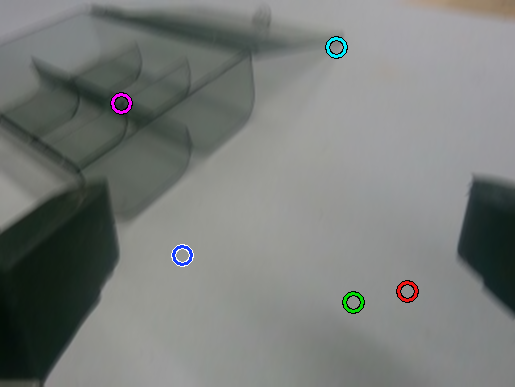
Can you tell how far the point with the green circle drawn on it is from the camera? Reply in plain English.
From where the picture was taken, the point with the green circle drawn on it is about 143mm away.
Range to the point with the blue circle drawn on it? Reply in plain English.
The point with the blue circle drawn on it has a depth from the camera of 168mm.
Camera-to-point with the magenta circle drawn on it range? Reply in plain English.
By my estimate, the point with the magenta circle drawn on it is 220mm from the camera.
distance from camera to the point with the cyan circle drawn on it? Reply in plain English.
The distance from the camera to the point with the cyan circle drawn on it is 299mm.
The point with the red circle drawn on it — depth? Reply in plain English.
The point with the red circle drawn on it appears at a camera distance of 145mm.
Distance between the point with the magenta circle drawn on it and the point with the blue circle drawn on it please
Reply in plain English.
Measured in 3D, the distance from the point with the magenta circle drawn on it to the point with the blue circle drawn on it is 112mm.
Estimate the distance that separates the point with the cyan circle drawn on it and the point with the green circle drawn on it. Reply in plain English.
The direct distance between the point with the cyan circle drawn on it and the point with the green circle drawn on it works out to 232mm.
